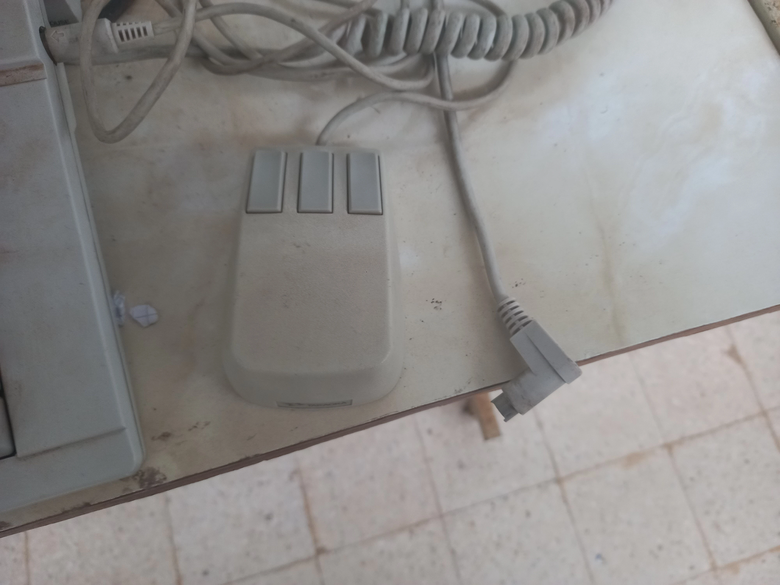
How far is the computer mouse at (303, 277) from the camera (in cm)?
20.1
